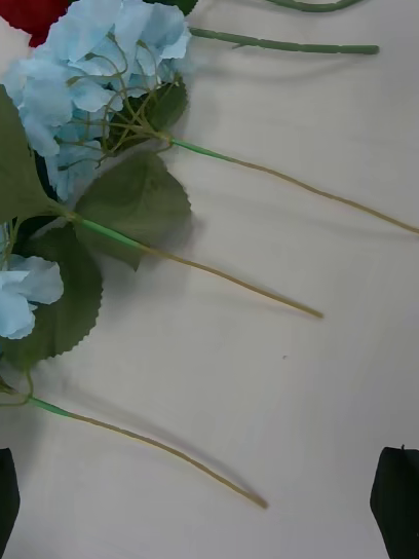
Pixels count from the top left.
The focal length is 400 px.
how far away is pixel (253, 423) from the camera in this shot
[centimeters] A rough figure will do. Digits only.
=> 28
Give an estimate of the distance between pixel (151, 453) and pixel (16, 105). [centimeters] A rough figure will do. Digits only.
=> 26
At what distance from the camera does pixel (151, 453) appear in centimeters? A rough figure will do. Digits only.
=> 28
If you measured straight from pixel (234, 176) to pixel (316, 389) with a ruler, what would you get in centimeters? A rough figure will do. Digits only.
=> 17
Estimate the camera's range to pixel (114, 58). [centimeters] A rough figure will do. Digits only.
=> 27
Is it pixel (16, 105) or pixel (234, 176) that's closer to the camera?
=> pixel (16, 105)
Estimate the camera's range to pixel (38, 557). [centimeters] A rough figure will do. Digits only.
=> 28
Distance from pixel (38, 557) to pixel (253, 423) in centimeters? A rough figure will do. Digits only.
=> 18
